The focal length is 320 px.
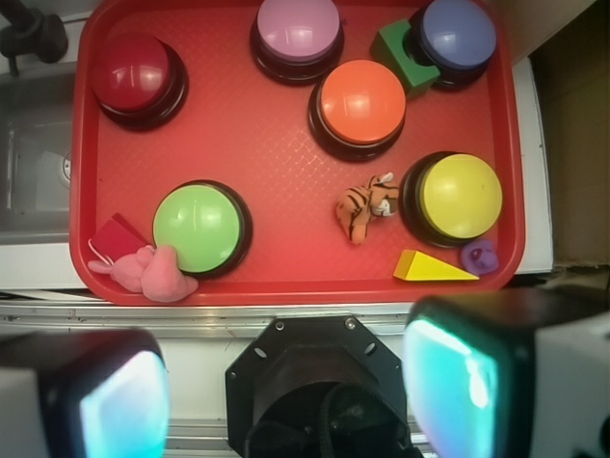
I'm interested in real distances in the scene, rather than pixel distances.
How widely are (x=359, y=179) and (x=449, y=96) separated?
0.122m

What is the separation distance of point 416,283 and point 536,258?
0.135 meters

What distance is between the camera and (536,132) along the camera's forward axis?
1.041 feet

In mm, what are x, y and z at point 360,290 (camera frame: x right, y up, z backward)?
(49, -54, -280)

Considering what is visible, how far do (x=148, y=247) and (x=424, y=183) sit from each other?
0.236 m

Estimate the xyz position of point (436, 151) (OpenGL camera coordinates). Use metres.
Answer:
(0.124, 0.073, -0.302)

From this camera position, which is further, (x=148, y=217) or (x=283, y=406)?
(x=148, y=217)

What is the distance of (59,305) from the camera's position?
0.273 meters

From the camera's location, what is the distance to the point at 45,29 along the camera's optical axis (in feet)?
0.862

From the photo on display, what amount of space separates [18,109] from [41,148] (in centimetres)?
5.3

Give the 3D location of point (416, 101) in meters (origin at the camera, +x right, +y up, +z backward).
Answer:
(0.107, 0.121, -0.304)

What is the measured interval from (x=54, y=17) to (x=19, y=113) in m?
0.101

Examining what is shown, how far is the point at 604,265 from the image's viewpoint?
0.887 ft

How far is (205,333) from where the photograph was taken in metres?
0.279

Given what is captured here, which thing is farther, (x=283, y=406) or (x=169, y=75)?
(x=169, y=75)

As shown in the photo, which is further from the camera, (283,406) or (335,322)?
(335,322)

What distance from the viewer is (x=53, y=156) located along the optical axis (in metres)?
0.281

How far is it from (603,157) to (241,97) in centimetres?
33.3

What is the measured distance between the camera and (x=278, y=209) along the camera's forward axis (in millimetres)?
290

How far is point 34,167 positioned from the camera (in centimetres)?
28.0

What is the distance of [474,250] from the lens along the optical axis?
0.282 metres
